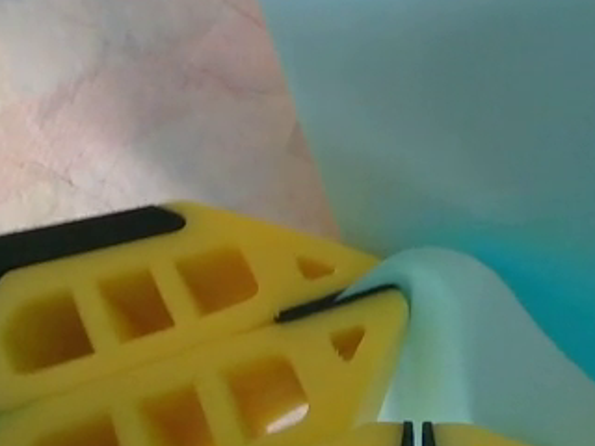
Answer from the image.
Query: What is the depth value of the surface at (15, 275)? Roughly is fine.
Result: 11 cm
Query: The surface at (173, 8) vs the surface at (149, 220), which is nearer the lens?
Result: the surface at (149, 220)
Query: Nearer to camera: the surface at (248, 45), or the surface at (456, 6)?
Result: the surface at (456, 6)
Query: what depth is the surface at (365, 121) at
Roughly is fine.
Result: 11 cm
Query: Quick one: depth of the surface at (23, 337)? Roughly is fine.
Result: 10 cm
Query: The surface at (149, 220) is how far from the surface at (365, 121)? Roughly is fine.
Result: 4 cm
